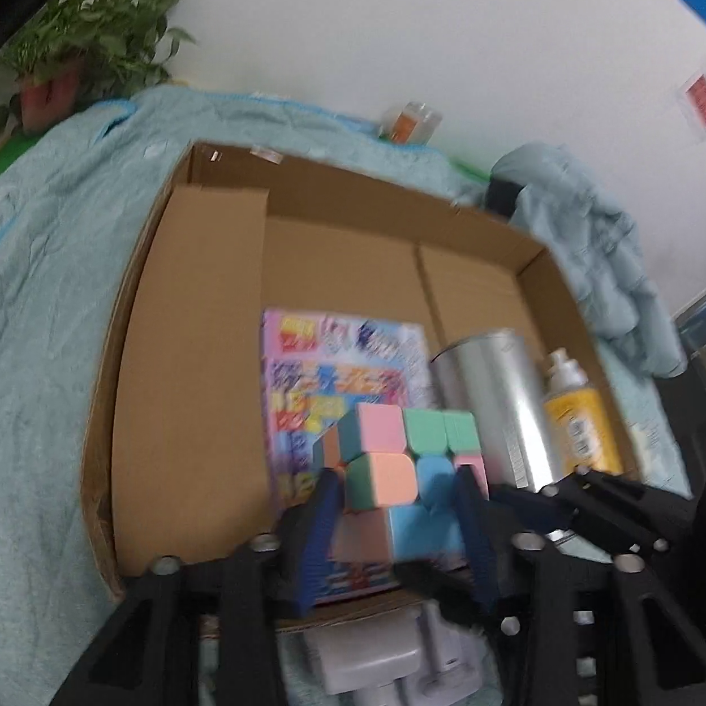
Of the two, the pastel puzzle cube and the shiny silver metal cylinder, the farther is the shiny silver metal cylinder.
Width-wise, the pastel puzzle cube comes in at 24 mm.
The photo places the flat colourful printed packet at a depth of 238 mm.
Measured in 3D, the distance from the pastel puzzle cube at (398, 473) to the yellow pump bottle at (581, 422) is 223 mm.
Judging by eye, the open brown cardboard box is 166 mm from the camera.
